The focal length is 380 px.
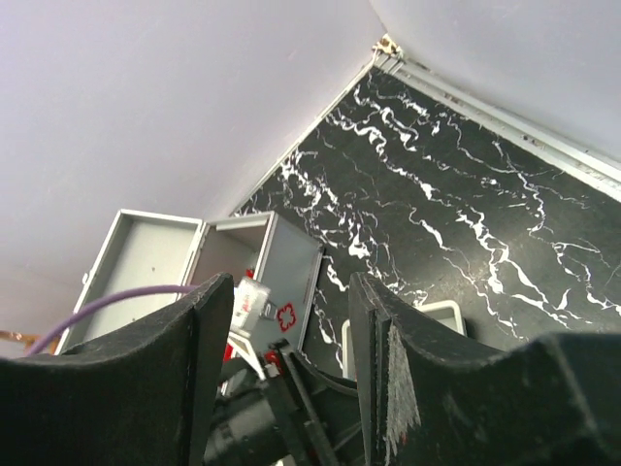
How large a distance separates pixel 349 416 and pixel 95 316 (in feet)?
1.638

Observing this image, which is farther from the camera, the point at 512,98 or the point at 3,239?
the point at 3,239

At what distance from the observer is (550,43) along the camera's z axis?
0.354 metres

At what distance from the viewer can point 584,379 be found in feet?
0.106

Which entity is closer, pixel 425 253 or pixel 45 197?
pixel 425 253

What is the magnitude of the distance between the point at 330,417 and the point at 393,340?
224 mm

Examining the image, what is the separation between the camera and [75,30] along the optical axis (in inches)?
21.14

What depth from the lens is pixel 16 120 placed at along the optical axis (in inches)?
22.56

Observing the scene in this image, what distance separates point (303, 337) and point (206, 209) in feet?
1.270

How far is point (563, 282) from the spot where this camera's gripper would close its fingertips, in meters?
0.342

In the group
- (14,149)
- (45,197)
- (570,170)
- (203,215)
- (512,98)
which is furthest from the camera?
(203,215)

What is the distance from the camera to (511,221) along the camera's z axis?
0.429 m

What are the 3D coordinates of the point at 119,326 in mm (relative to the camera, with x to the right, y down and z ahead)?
(-303, 142, 600)

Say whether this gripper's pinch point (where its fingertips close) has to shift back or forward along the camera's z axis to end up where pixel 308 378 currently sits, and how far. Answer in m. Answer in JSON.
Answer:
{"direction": "forward", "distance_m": 0.126}

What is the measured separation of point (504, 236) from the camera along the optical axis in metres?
0.428

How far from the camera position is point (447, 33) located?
502mm

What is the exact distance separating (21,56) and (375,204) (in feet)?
1.779

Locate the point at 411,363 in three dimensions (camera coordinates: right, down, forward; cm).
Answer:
(1.8, 2.2, 6.7)

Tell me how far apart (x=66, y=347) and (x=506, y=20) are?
710 millimetres

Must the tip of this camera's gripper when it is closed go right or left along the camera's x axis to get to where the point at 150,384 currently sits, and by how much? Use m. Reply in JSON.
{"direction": "left", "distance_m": 0.020}

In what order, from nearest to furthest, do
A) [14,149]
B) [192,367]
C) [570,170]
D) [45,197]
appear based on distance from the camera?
[192,367], [570,170], [14,149], [45,197]

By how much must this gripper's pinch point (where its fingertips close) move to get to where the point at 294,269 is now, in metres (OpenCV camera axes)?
(-0.015, 0.028, 0.378)

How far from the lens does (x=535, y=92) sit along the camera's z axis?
17.20 inches

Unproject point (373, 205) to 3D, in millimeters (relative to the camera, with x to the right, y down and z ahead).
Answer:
(91, -46, 564)

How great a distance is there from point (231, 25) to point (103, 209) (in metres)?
0.400

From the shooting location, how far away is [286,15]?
632mm

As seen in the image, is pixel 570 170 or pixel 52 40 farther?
pixel 52 40
